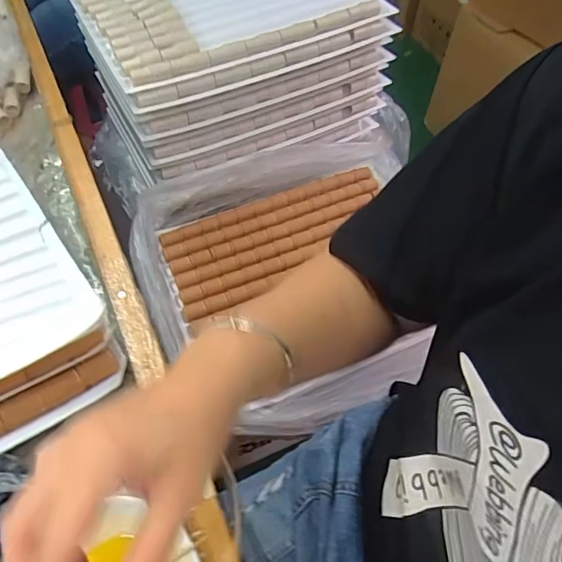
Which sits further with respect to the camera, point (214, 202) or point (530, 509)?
point (214, 202)

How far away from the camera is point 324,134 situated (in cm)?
87.5

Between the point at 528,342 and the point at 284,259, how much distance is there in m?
0.558

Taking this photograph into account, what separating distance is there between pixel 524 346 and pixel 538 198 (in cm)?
6.6

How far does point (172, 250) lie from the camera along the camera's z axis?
772 mm

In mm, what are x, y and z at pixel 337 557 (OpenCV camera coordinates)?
(44, 232, 425)

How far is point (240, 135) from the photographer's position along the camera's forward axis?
2.527ft

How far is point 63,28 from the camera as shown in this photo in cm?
87.7

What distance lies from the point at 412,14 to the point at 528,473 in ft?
7.132

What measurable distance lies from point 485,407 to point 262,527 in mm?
298

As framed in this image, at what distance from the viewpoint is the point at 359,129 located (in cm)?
91.9

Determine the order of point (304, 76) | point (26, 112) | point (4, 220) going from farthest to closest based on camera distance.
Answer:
point (304, 76) → point (26, 112) → point (4, 220)

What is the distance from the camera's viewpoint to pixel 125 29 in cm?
67.4

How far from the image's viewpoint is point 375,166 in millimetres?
893

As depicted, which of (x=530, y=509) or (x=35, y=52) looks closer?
(x=530, y=509)

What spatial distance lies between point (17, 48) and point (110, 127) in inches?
10.60

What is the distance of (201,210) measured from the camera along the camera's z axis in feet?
2.686

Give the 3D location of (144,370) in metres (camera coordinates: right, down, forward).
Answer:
(-0.125, 0.079, 0.421)

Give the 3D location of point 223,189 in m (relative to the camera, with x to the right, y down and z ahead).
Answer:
(-0.104, -0.161, 0.805)

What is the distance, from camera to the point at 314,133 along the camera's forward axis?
860mm

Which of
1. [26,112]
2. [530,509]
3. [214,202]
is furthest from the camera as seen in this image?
[214,202]

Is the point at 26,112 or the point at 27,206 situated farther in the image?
the point at 26,112

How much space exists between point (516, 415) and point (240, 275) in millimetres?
546
